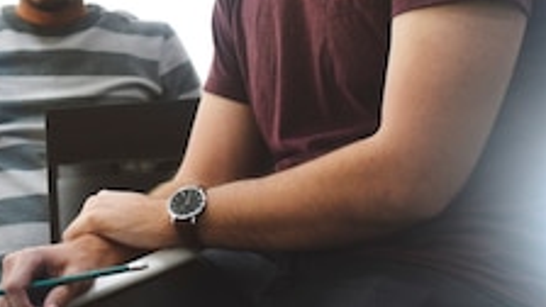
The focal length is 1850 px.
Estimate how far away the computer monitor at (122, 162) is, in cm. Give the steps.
Endpoints: (45, 126), (192, 126)
Physical span ≈ 17.0 cm
Span in pixels = 192 - 45 = 147 px
Depth = focal length · physical span / span in pixels = 1850 · 17.0 / 147 = 213.9 cm
